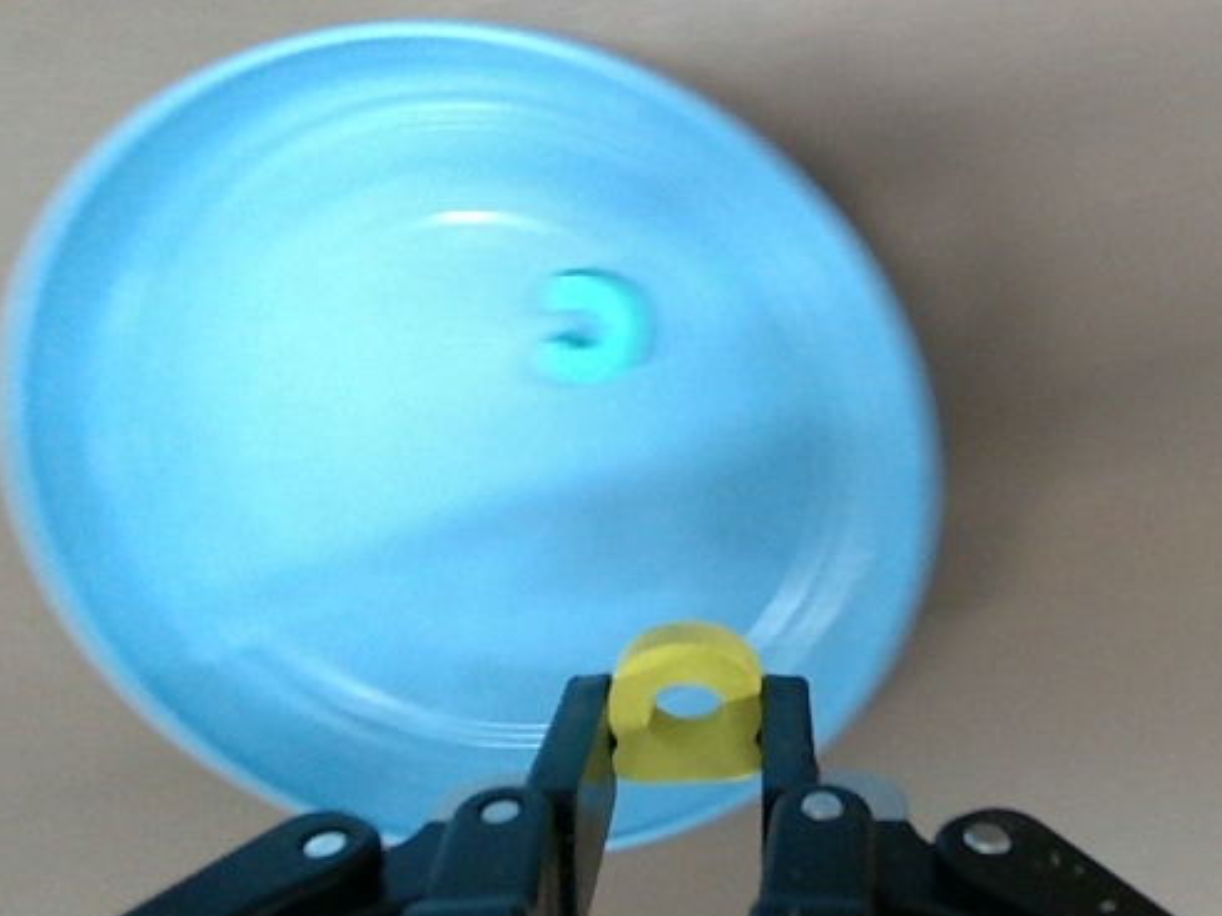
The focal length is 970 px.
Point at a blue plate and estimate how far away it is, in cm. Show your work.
Pixel: (441, 362)
Edge pixels: (13, 510), (897, 313)
Apparent span = √((897 − 13)² + (510 − 313)²) = 906 px
Real span ≈ 19.5 cm
Depth = focal length × real span / apparent span = 970 × 19.5 / 906 = 20.9 cm
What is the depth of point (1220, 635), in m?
0.245
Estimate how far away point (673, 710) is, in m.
0.163
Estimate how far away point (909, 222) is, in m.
0.213
